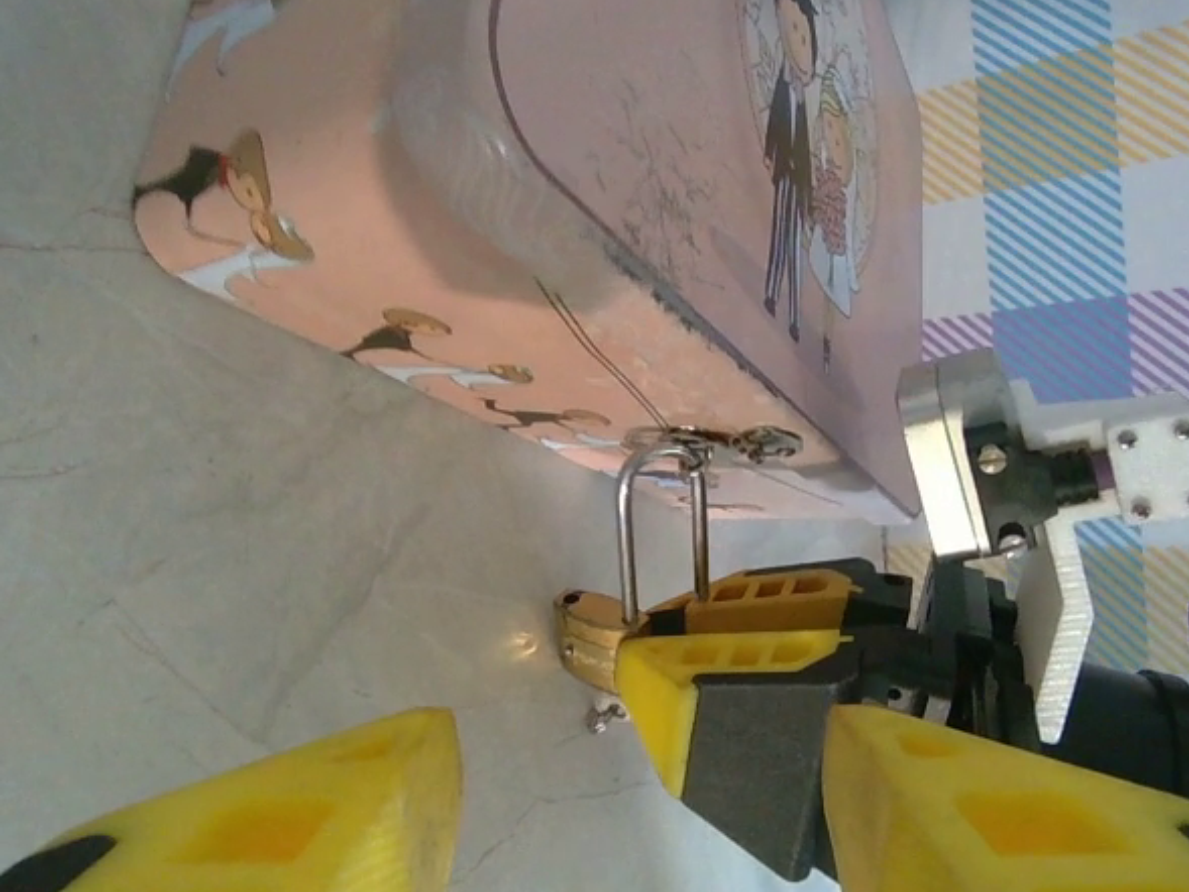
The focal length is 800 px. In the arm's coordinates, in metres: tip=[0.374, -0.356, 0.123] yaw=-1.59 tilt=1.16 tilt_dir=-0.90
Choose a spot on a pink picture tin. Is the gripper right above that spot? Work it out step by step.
Pink picture tin: pixel (667, 186)
Where the gripper would land: (160, 696)
Offset right in the picture ≈ 0.026 m
Offset up in the picture ≈ 0.086 m
Picture right, in the arm's axes = (cos(yaw), sin(yaw)) = (cos(-1.59), sin(-1.59)) = (-0.019, -1.000)
Picture up, in the arm's axes = (-sin(yaw), cos(yaw)) = (1.000, -0.019)
Move = offset right * picture right + offset up * picture up = 0.026 * (-0.019, -1.000) + 0.086 * (1.000, -0.019) = (0.086, -0.028) m
New position = tip + move = (0.374, -0.356) + (0.086, -0.028) = (0.460, -0.384) m
Distance to move = sqrt(0.086^2 + (-0.028)^2) = 0.090 m
Lined up (within 0.02 m)? 0.090 >= 0.02, so no
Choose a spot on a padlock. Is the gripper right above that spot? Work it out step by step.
Padlock: pixel (588, 636)
Where the gripper would land: (160, 696)
Offset right in the picture ≈ 0.114 m
Offset up in the picture ≈ 0.004 m
Picture right, in the arm's axes = (cos(yaw), sin(yaw)) = (cos(-1.59), sin(-1.59)) = (-0.019, -1.000)
Picture up, in the arm's axes = (-sin(yaw), cos(yaw)) = (1.000, -0.019)
Move = offset right * picture right + offset up * picture up = 0.114 * (-0.019, -1.000) + 0.004 * (1.000, -0.019) = (0.002, -0.114) m
New position = tip + move = (0.374, -0.356) + (0.002, -0.114) = (0.376, -0.470) m
Distance to move = sqrt(0.002^2 + (-0.114)^2) = 0.114 m
Lined up (within 0.02 m)? 0.114 >= 0.02, so no
